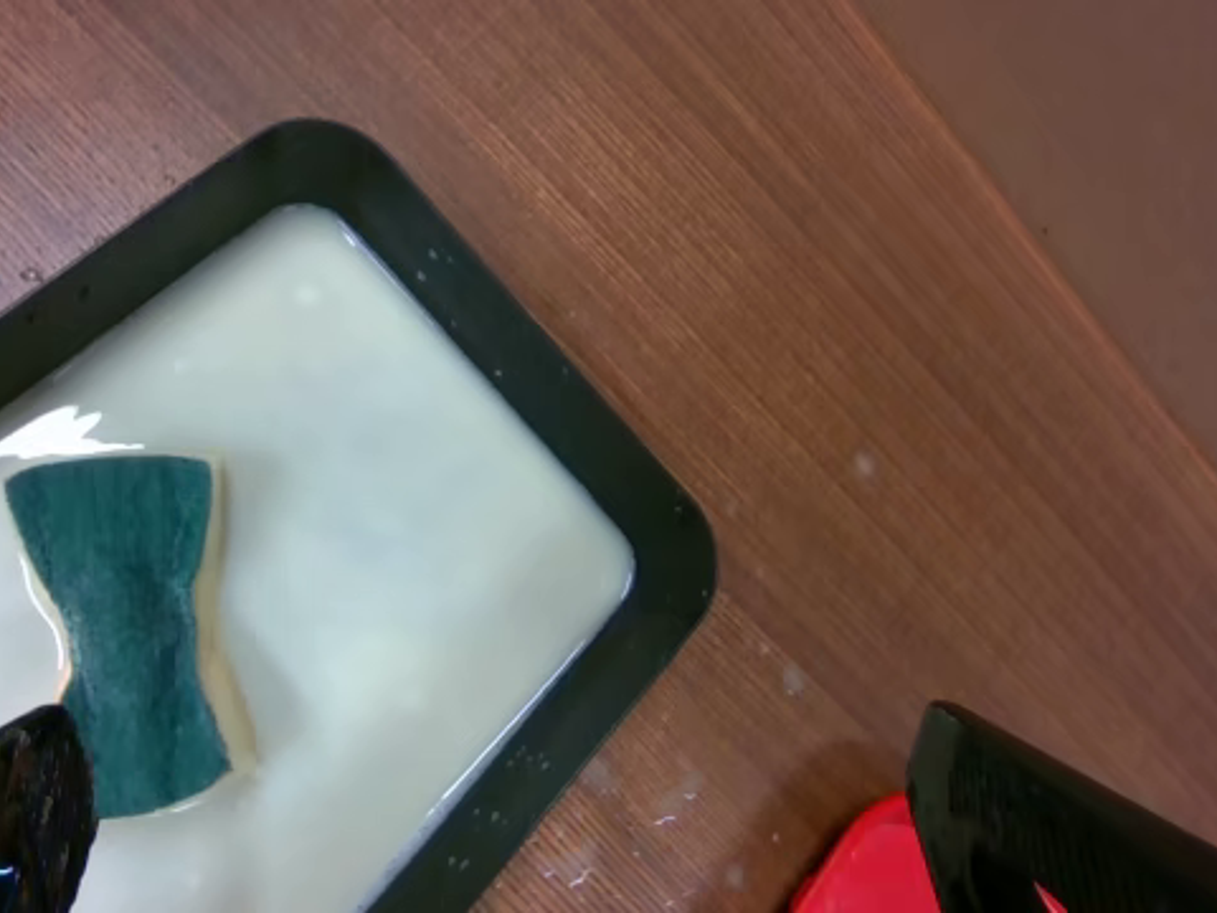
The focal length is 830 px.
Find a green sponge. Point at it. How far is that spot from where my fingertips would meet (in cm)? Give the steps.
Where the fingertips would meet: pixel (492, 752), depth ≈ 9.5 cm
Green sponge: pixel (120, 523), depth ≈ 20.3 cm
Forward = object depth - fingertip depth = 20.3 - 9.5 = 10.8 cm
Right of the fingertips ≈ -9.3 cm
Down from the fingertips ≈ -1.8 cm
Total distance = sqrt(forward^2 + right^2 + down^2) = sqrt(10.8^2 + (-9.3)^2 + (-1.8)^2) = 14.4 cm
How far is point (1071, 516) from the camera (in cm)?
36.0
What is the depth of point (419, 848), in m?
0.243
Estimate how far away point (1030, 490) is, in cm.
35.5
